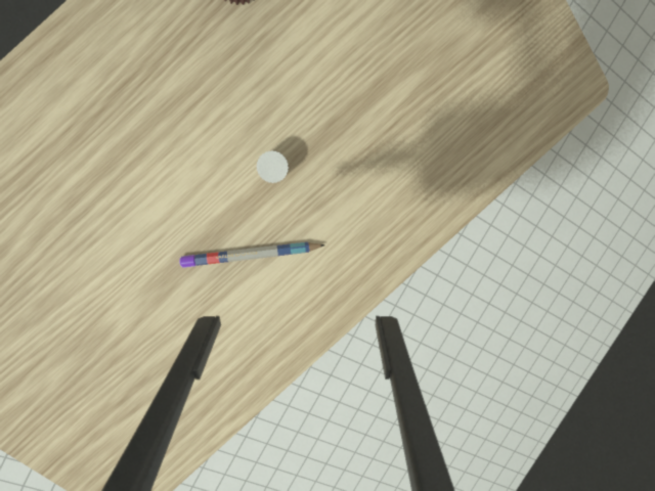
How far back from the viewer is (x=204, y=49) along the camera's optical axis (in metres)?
0.224

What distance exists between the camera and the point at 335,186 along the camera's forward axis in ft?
0.842

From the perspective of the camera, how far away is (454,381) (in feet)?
1.028

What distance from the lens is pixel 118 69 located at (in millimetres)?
218

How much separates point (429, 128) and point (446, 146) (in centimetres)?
2.1

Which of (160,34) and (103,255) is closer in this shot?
(160,34)

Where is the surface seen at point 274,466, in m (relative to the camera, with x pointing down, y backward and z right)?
(0.198, -0.298, -0.047)

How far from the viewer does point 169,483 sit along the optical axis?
0.281m

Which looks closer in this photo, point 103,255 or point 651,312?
point 103,255

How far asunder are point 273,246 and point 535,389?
0.297m

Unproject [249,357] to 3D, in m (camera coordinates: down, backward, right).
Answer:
(0.091, -0.272, -0.064)

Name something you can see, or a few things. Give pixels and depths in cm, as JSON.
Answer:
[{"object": "pencil", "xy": [248, 254], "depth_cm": 24.7}, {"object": "cap", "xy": [272, 167], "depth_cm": 21.6}]

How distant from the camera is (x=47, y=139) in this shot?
218 mm

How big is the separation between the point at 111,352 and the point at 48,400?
0.192ft

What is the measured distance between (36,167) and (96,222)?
49mm

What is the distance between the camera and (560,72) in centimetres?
27.0

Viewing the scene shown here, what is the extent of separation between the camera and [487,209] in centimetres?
28.5

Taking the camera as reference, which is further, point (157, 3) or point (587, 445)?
point (587, 445)
